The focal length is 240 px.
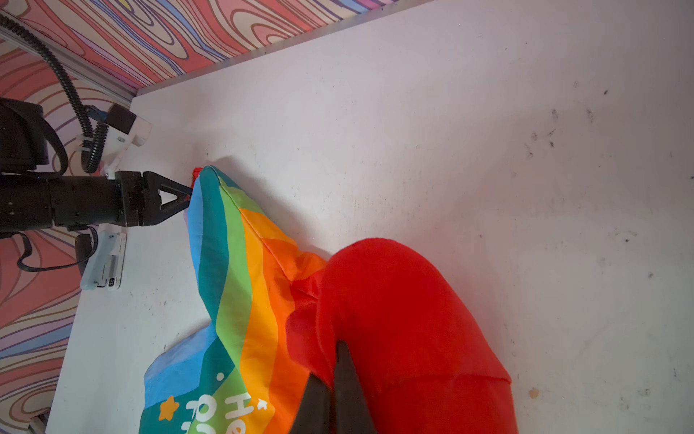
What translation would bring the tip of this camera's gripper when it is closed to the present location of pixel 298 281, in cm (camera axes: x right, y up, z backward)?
(-4.3, -1.5, -17.0)

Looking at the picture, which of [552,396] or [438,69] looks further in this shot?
[438,69]

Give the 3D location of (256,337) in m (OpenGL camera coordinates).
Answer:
(-0.091, -0.126, -0.272)

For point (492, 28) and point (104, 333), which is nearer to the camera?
point (492, 28)

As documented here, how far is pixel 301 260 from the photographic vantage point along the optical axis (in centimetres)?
27.7

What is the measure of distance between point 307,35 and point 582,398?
516 millimetres

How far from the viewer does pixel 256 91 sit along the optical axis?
0.412 meters

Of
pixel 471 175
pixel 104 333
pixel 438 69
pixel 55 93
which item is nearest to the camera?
pixel 471 175

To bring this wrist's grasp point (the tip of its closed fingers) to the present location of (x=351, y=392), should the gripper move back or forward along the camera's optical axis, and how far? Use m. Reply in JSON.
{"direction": "back", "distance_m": 0.027}

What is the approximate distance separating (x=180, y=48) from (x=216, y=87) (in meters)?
0.114

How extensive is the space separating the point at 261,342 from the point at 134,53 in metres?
0.613

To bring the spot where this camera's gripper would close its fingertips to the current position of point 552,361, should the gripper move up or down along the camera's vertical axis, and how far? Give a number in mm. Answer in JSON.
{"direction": "down", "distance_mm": 56}

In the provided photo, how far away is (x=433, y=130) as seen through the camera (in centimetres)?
27.2

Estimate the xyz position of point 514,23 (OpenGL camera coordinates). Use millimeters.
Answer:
(190, 193, -260)

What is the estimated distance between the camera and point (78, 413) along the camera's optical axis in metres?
0.431

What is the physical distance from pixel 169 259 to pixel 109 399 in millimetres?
236

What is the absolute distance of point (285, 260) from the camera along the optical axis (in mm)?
270

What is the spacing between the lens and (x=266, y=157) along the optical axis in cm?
37.0

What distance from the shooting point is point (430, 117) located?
27.7cm

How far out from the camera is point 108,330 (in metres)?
0.445

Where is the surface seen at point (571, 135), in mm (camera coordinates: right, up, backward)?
(211, 69, -219)

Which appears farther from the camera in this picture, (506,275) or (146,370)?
(146,370)

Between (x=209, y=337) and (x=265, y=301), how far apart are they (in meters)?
0.108

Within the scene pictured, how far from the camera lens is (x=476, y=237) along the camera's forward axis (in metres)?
0.232

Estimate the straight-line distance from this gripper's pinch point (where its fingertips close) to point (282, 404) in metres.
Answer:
0.201

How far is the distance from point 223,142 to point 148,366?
0.355 m

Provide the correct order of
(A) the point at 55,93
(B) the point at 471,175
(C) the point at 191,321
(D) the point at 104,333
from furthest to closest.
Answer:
(A) the point at 55,93
(D) the point at 104,333
(C) the point at 191,321
(B) the point at 471,175
